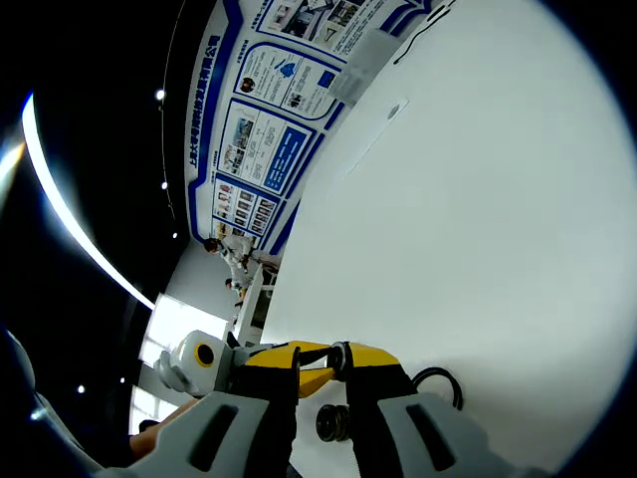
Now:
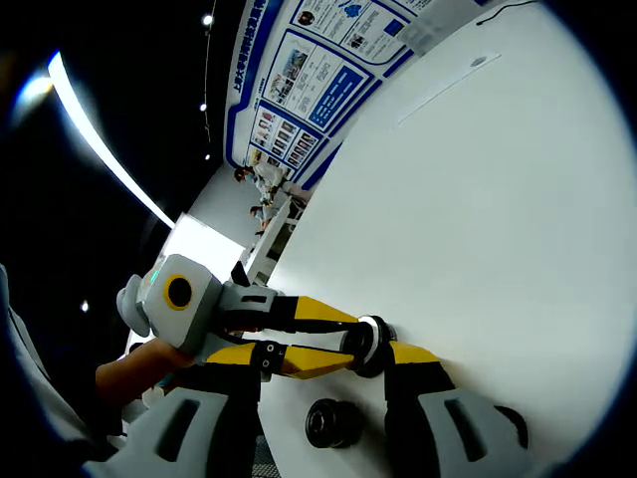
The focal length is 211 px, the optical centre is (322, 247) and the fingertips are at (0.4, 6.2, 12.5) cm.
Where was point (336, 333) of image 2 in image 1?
[320, 359]
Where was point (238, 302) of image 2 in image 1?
[247, 357]
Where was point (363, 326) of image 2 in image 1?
[336, 349]
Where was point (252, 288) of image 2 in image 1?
[254, 347]
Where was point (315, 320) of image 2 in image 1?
[303, 352]
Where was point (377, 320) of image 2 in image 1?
[344, 343]
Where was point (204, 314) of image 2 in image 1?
[224, 369]
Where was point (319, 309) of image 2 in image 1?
[305, 345]
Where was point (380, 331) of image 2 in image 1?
[346, 350]
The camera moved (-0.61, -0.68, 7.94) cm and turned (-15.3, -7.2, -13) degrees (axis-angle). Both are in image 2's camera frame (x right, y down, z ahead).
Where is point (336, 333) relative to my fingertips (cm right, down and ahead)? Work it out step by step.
Match in image 1: (320, 359)
Lens distortion: too large to triangulate
Depth by eye: about 19.5 cm
Right of the camera: about 1.4 cm
Down from the camera: about 8.4 cm
Offset = (right, down, depth) - fingertips = (1.4, 8.4, 19.5) - (0.4, 6.2, 12.5) = (1.0, 2.2, 7.0) cm
Between the fingers? no
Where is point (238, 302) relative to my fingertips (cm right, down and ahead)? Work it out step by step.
Match in image 1: (247, 357)
Lens distortion: too large to triangulate
Depth by eye: about 16.3 cm
Right of the camera: about -7.1 cm
Down from the camera: about 4.6 cm
Offset = (right, down, depth) - fingertips = (-7.1, 4.6, 16.3) - (0.4, 6.2, 12.5) = (-7.5, -1.6, 3.8) cm
Between the fingers? no
